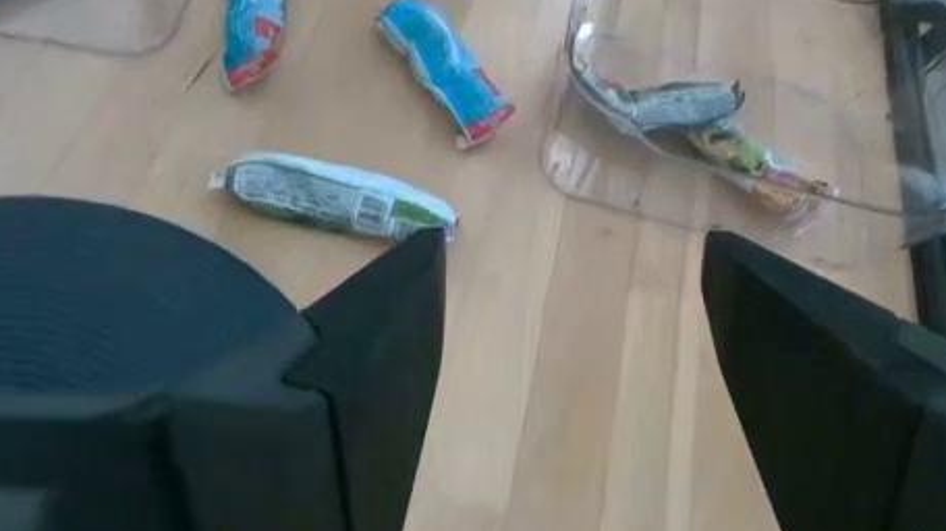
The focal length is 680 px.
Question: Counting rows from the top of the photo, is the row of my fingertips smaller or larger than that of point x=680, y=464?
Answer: Smaller

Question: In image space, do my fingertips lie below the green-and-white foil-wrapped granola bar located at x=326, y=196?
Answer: Yes

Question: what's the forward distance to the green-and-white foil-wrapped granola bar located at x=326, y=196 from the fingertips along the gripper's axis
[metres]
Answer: Around 0.241 metres

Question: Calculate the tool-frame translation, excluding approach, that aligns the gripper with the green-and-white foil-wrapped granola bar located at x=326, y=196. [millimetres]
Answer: Left: 110 millimetres, down: 88 millimetres

